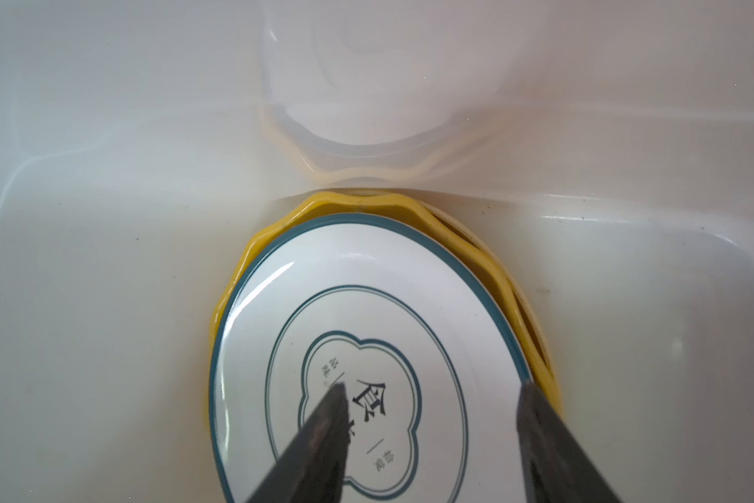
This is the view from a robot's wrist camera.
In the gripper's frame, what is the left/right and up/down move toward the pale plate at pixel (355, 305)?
39 millimeters left / 40 millimeters down

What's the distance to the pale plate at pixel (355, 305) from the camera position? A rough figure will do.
185 millimeters

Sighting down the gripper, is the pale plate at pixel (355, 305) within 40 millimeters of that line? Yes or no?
No

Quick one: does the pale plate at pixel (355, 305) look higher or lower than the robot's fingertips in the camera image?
Higher

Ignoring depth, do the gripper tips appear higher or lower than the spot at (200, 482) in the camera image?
Higher

